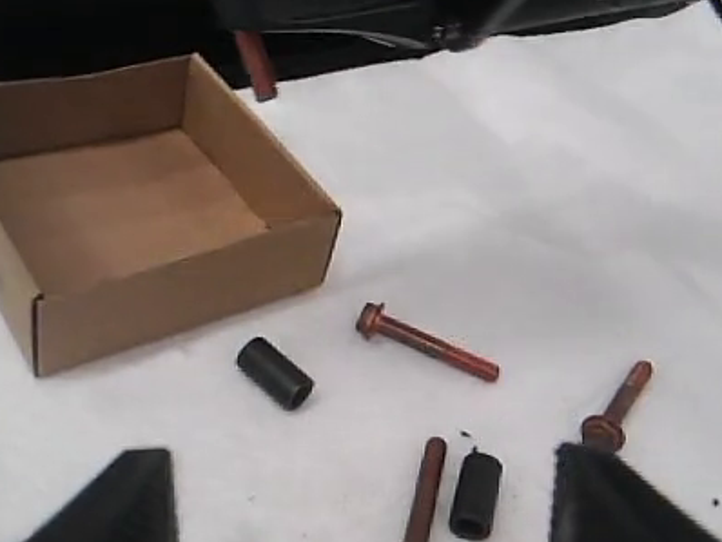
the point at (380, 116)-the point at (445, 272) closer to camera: point at (445, 272)
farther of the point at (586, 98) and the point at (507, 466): point at (586, 98)
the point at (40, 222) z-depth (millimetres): 448
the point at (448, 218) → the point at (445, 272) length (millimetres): 50
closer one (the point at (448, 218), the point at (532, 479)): point at (532, 479)
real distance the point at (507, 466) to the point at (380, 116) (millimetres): 273
